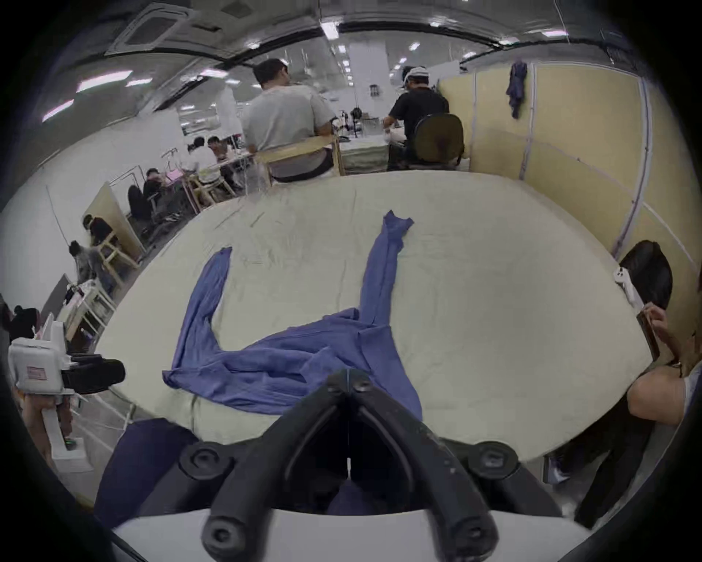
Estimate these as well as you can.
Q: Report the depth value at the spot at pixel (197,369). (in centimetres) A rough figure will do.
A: 29 centimetres
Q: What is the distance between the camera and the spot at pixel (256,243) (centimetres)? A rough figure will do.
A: 61 centimetres
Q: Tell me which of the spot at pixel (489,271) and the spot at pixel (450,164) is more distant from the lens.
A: The spot at pixel (450,164)
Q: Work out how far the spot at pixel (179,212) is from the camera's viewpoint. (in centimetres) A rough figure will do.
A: 282 centimetres
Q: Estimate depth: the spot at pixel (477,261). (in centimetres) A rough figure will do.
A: 41 centimetres
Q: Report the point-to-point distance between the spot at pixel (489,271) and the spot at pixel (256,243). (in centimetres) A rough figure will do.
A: 65 centimetres
